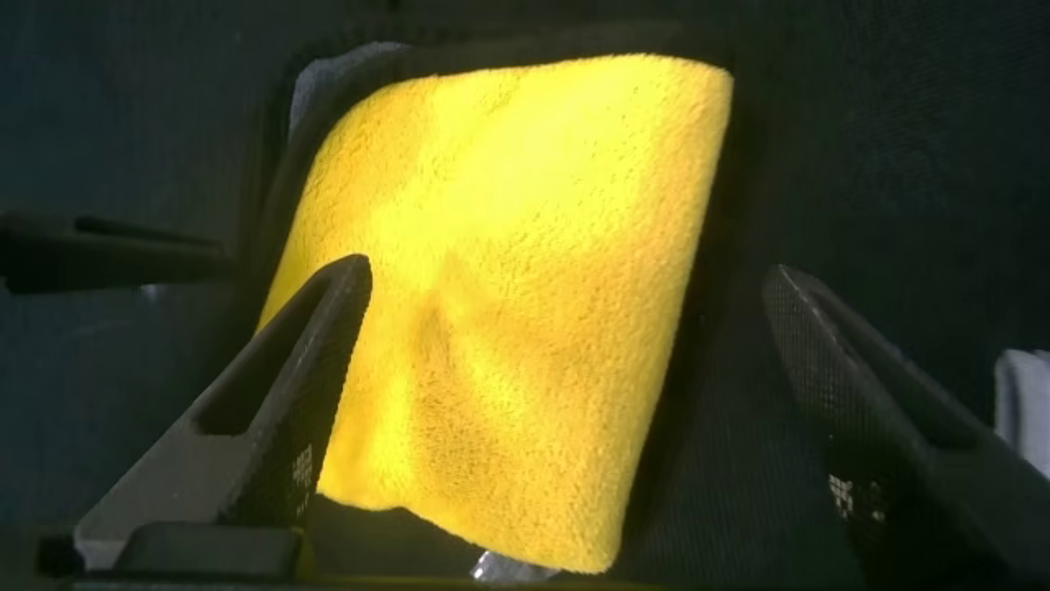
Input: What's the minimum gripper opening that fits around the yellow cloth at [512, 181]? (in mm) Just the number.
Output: 110
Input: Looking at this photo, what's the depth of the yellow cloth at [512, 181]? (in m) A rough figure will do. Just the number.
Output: 0.13
